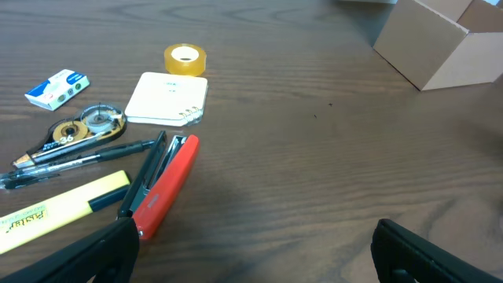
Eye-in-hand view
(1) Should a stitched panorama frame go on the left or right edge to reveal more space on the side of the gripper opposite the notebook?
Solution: right
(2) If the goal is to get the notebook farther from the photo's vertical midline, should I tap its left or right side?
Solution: right
